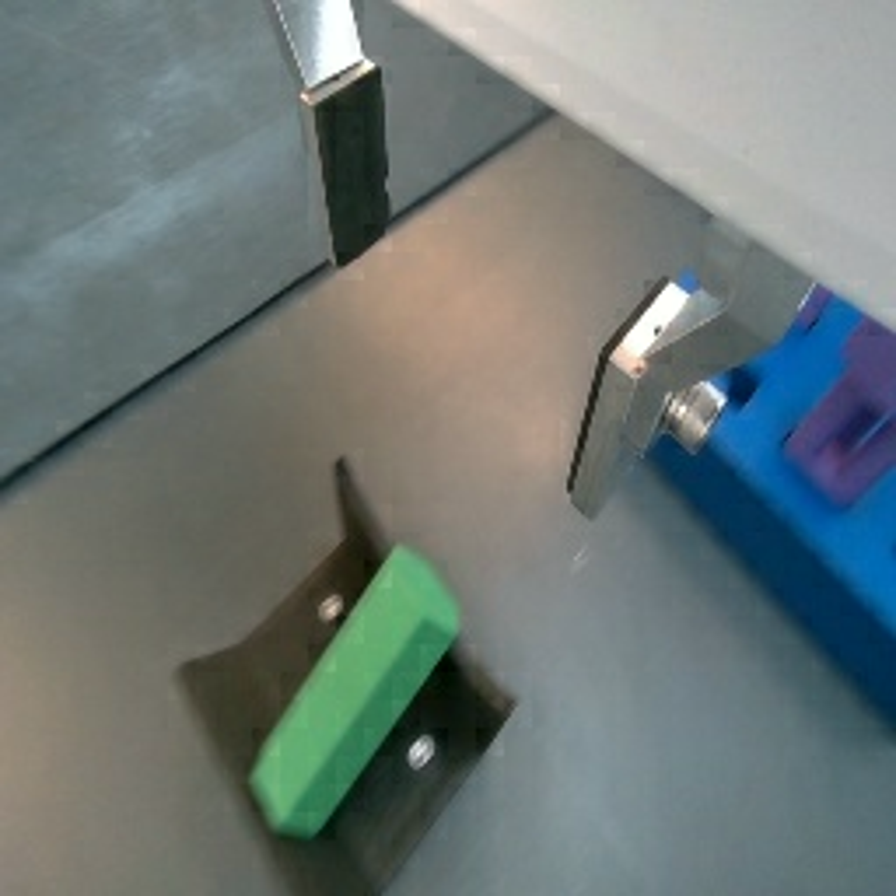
the bright green hexagonal prism bar depth estimate: 9 in.
the dark notched fixture camera range: 11 in.
